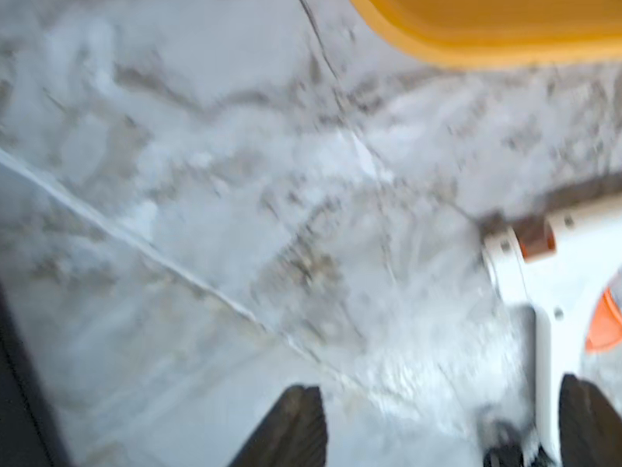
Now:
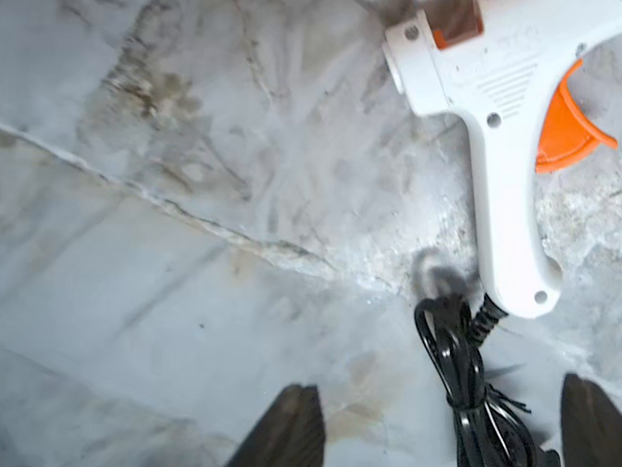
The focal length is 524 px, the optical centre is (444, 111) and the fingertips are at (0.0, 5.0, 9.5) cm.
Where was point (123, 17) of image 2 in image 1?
[301, 213]
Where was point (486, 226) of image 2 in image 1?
[546, 392]
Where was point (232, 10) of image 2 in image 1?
[376, 214]
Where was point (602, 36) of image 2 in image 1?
out of view
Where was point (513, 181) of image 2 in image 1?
[568, 359]
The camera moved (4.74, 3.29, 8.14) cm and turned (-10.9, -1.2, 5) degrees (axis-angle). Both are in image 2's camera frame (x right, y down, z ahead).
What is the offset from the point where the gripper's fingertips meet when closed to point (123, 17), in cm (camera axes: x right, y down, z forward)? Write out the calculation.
Match in image 1: (301, 213)
Lens distortion: small
With the camera's turn undone = (301, 213) rotated by (10.9, 1.2, -5) degrees = (320, 123)
Disparity in x = 320 - 123 = 197 px
Pixels from centre = 320 - 444 = -124 px
Depth = (focal length * move right - pixels from centre * move ahead) / disparity = (524 * 4.74 - (-124) * 8.14) / 197 = (2483.76 - (-1009.36)) / 197 = 3493.12 / 197 = 17.7 cm
Right of the camera ≈ -10.8 cm
Down from the camera ≈ -3.0 cm
From the fingertips = (right, down, depth) - fingertips = (-10.8, -3.0, 17.7) - (0.0, 5.0, 9.5) = (-10.8, -8.0, 8.2) cm
Between the fingers? no
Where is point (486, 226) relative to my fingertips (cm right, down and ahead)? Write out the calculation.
Match in image 1: (546, 392)
Lens distortion: small
With the camera's turn undone = (546, 392) rotated by (10.9, 1.2, -5) degrees = (568, 266)
Disparity in x = 568 - 486 = 82 px
Pixels from centre = 568 - 444 = 124 px
Depth = (focal length * move right - pixels from centre * move ahead) / disparity = (524 * 4.74 - 124 * 8.14) / 82 = (2483.76 - 1009.36) / 82 = 1474.4 / 82 = 18.0 cm
Right of the camera ≈ 1.4 cm
Down from the camera ≈ 3.7 cm
From the fingertips = (right, down, depth) - fingertips = (1.4, 3.7, 18.0) - (0.0, 5.0, 9.5) = (1.4, -1.3, 8.5) cm
Between the fingers? no
